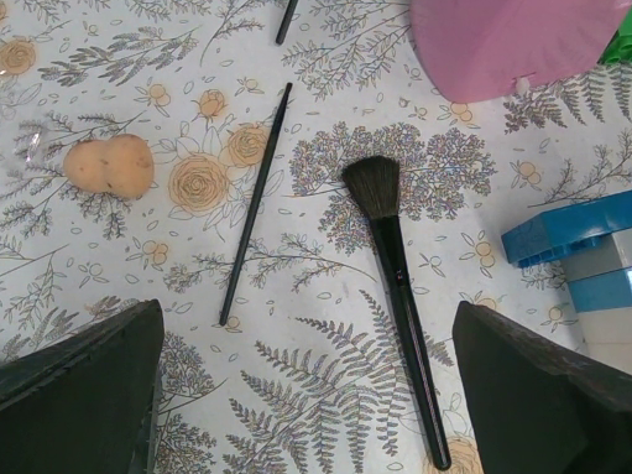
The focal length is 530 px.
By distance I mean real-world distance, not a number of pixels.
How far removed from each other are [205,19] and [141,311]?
0.959ft

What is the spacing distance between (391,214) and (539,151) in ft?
0.362

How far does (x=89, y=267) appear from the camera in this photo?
0.335 meters

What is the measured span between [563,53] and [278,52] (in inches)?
7.12

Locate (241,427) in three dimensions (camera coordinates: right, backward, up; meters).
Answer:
(-0.044, -0.315, -0.114)

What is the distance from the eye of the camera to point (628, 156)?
34.7 centimetres

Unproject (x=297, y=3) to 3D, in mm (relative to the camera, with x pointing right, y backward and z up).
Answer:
(-13, -372, 162)

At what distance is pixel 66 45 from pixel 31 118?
2.25 inches

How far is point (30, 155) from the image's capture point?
352mm

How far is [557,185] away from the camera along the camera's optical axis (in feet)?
1.127

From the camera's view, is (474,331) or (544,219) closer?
(474,331)

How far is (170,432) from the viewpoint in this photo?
0.314m

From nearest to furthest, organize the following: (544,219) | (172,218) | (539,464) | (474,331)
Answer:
(539,464), (474,331), (544,219), (172,218)

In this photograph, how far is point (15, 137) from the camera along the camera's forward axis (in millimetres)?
354

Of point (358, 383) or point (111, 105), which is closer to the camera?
point (358, 383)

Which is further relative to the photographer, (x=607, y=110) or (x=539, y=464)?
(x=607, y=110)

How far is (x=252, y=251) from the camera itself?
1.104ft

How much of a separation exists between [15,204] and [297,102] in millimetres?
197

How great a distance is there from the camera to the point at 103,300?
33.1 centimetres

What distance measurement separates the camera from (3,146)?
1.158 feet

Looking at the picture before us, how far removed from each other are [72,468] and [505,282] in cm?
28.7

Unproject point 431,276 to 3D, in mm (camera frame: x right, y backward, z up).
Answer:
(72, -332, -25)

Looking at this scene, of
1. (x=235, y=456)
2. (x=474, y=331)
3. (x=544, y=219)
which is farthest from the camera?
(x=235, y=456)
